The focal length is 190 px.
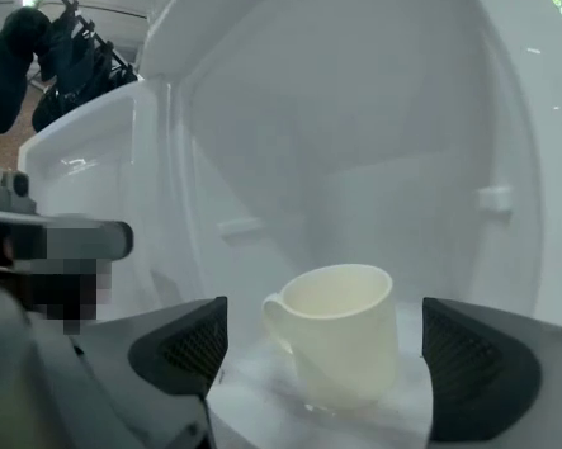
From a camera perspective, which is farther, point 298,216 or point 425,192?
point 298,216

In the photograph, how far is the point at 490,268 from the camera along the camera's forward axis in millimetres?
139

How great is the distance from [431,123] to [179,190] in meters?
0.28

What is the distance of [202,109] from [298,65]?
0.484ft

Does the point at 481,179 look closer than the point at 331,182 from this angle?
Yes

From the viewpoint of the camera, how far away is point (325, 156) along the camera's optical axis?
0.25 metres

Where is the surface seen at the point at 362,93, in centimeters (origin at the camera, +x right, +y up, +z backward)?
(9.6, 16.5, -19.3)

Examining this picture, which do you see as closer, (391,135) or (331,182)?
(391,135)

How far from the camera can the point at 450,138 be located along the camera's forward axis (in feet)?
0.47

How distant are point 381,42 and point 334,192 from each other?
8.24 inches

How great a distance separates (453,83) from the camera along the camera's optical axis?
4.79 inches

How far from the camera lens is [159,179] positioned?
18.1cm

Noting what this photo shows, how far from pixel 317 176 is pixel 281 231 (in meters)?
0.09

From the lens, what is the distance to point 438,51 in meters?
0.12

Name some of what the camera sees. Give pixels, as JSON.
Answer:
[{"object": "cup", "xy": [336, 330]}]

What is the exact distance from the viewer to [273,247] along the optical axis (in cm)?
24.6

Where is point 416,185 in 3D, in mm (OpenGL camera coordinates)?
(154, 43, -181)

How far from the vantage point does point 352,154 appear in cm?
22.4
